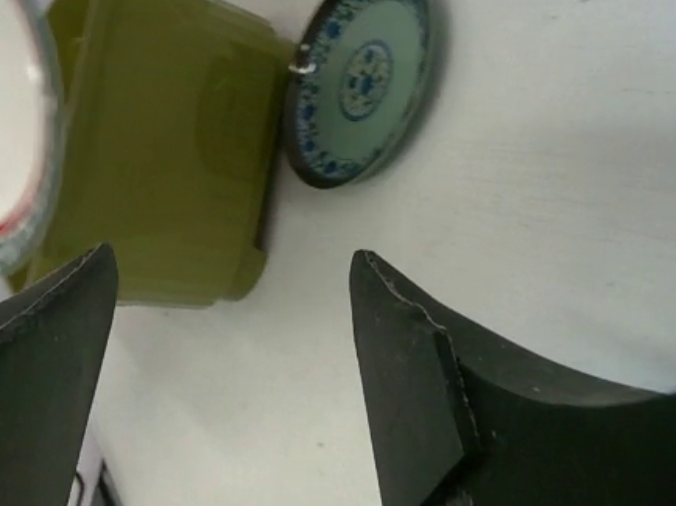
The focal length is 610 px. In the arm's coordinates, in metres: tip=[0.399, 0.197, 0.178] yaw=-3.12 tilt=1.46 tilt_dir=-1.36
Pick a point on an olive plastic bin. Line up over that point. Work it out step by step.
Olive plastic bin: at (175, 73)
Where the gripper would land: (614, 341)
Offset right in the image ≈ -0.189 m
Offset up in the image ≈ 0.205 m
Image right, in the arm's axes = (cos(yaw), sin(yaw)) = (cos(-3.12), sin(-3.12)) = (-1.000, -0.022)
Image up, in the arm's axes = (-sin(yaw), cos(yaw)) = (0.022, -1.000)
Move = offset right × image right + offset up × image up = -0.189 × (-1.000, -0.022) + 0.205 × (0.022, -1.000) = (0.194, -0.201) m
New position = tip + move = (0.399, 0.197) + (0.194, -0.201) = (0.593, -0.004) m
Distance to move = √(0.194² + (-0.201)²) = 0.279 m
Lined up before the move (within 0.02 m)? 0.279 ≥ 0.02, so no
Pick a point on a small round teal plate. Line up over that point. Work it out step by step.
Small round teal plate: at (362, 63)
Where the gripper would land: (614, 341)
Offset right in the image ≈ -0.117 m
Offset up in the image ≈ 0.207 m
Image right, in the arm's axes = (cos(yaw), sin(yaw)) = (cos(-3.12), sin(-3.12)) = (-1.000, -0.022)
Image up, in the arm's axes = (-sin(yaw), cos(yaw)) = (0.022, -1.000)
Move = offset right × image right + offset up × image up = -0.117 × (-1.000, -0.022) + 0.207 × (0.022, -1.000) = (0.122, -0.204) m
New position = tip + move = (0.399, 0.197) + (0.122, -0.204) = (0.521, -0.007) m
Distance to move = √(0.122² + (-0.204)²) = 0.238 m
Lined up before the move (within 0.02 m)? 0.238 ≥ 0.02, so no
